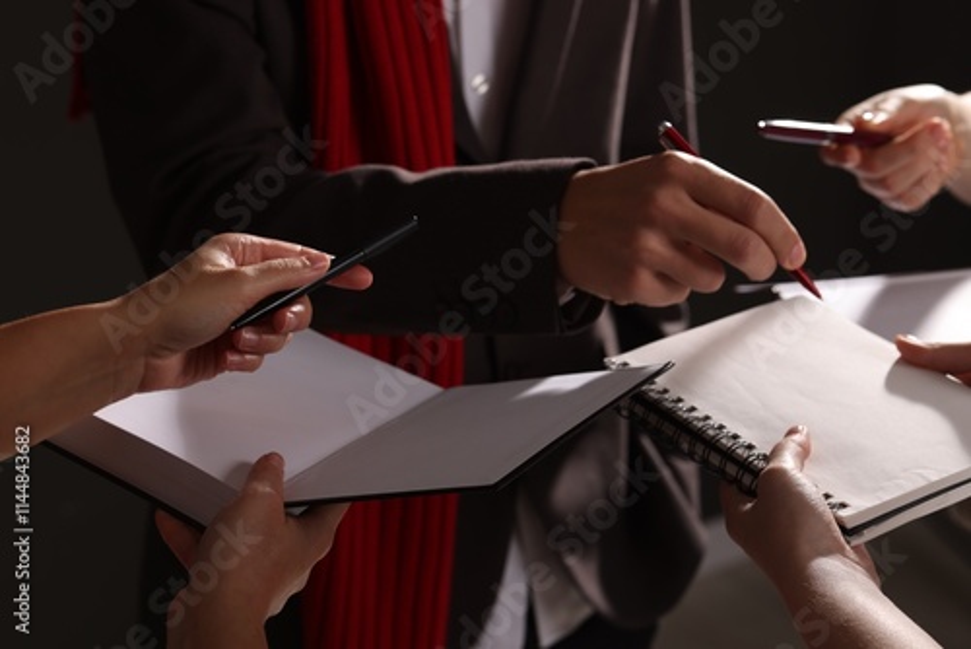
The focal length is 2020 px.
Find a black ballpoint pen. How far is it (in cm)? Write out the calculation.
Position in the image: (329, 274)
Opposite edges: (230, 329), (416, 224)
Span in the image = √((416 − 230)² + (329 − 224)²) = 214 px
Real span ≈ 9.6 cm
Depth = focal length × real span / span in the image = 2020 × 9.6 / 214 = 90.6 cm
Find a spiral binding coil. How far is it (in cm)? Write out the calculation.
Position in the image: (700, 438)
Opposite edges: (628, 399), (839, 510)
Span in the image = √((839 − 628)² + (510 − 399)²) = 238 px
Real span ≈ 10.8 cm
Depth = focal length × real span / span in the image = 2020 × 10.8 / 238 = 91.7 cm
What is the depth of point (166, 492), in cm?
89.0
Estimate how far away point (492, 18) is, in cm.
114.4
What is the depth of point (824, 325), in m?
0.990
